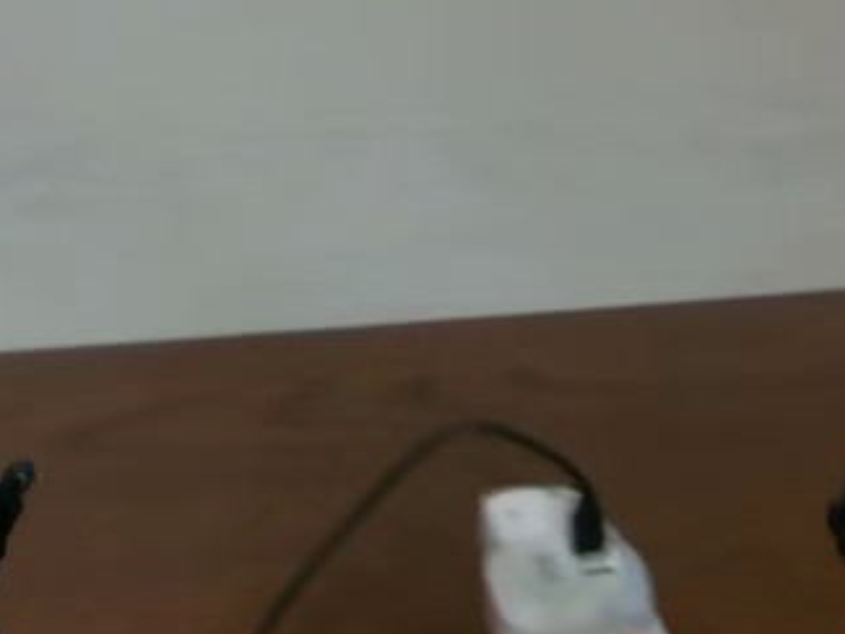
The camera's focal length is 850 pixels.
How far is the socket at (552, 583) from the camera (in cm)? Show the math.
Real size ~ 7.3 cm
Endpoints: (484, 583), (653, 583)
Apparent size = 653 - 484 = 169 px
Depth = focal length * real size / apparent size = 850 * 7.3 / 169 = 36.7 cm
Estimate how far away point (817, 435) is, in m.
0.53
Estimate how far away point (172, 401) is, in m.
0.57
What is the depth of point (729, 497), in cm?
48.5
